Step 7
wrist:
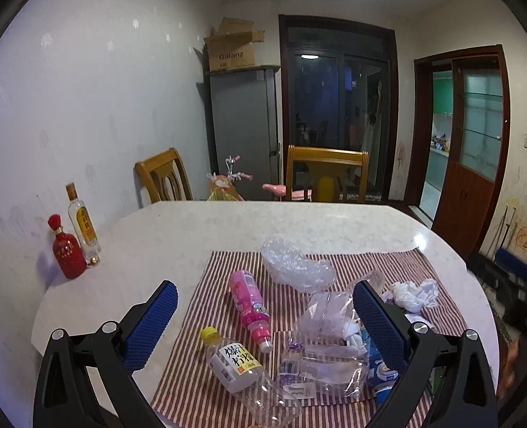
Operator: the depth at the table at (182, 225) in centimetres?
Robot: 71.2 cm
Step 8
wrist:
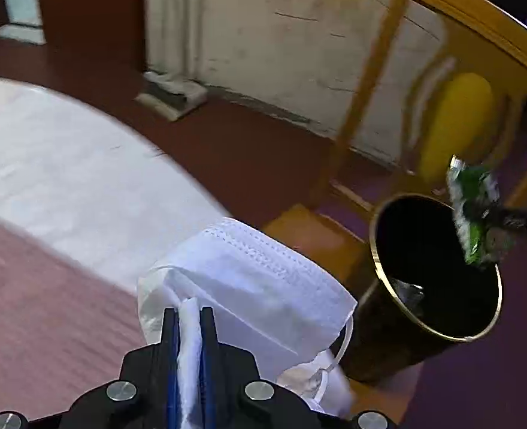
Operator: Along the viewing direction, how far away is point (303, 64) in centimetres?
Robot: 146.0 cm
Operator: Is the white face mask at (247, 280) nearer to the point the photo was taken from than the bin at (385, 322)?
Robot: Yes
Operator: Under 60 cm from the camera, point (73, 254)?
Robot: Yes
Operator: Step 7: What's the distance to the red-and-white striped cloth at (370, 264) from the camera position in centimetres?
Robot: 49.7 cm
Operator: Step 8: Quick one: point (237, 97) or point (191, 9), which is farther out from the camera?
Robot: Point (237, 97)
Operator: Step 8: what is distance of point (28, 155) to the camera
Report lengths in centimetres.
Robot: 30.9 cm
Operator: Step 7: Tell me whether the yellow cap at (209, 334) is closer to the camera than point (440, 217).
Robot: Yes
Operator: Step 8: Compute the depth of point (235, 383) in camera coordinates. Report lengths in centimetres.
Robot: 8.3 cm
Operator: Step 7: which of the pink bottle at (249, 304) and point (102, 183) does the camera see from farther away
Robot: Point (102, 183)
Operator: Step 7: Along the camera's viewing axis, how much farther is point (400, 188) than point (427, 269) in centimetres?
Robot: 216.7 cm
